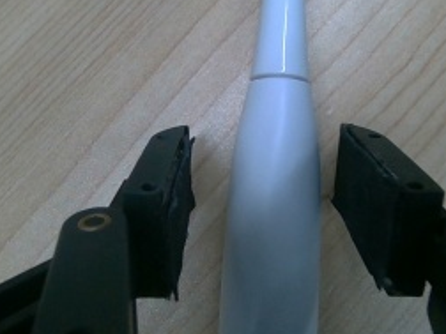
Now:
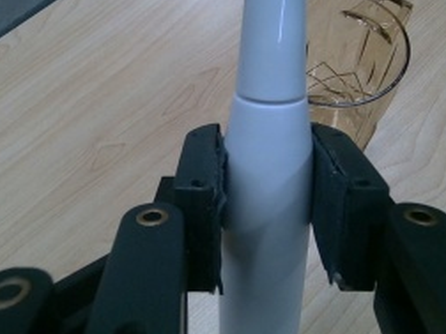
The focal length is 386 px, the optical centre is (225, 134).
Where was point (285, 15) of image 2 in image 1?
moved
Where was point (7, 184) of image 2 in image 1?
out of view
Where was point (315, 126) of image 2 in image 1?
on the gripper
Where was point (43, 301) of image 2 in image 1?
on the gripper
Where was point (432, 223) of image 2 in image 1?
on the gripper
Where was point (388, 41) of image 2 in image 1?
out of view
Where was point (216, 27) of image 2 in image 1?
out of view
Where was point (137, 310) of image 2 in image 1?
on the gripper
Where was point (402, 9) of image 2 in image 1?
out of view
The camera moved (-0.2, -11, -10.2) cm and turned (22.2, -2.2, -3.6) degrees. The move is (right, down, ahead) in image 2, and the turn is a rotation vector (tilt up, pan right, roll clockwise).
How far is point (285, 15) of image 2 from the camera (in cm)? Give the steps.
In image 1: it moved, so can't triangulate
Depth ~ 8.2 cm
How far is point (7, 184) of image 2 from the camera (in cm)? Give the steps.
In image 1: out of view, so can't triangulate
Depth ~ 29.5 cm
